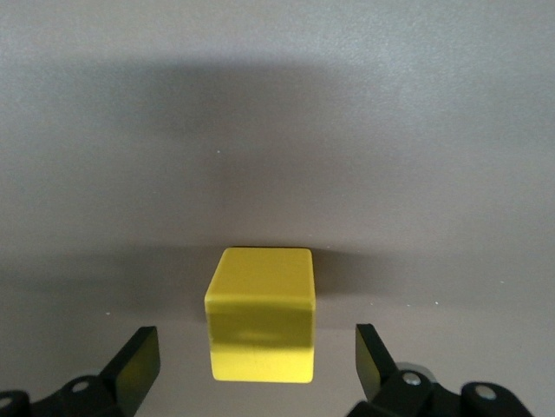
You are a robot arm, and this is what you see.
Operator: Depth to the surface at x=468, y=117, please. (in m) A rough figure will do.
Robot: 0.16 metres
Operator: Give the depth of the surface at x=498, y=190 relative to the camera. (in m) A rough figure will do.
Robot: 0.18 metres
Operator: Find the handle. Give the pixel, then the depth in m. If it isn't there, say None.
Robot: None
Operator: Find the block. Give the pixel, then the depth in m. If it isn't there, say None.
Robot: x=260, y=313, 0.15 metres
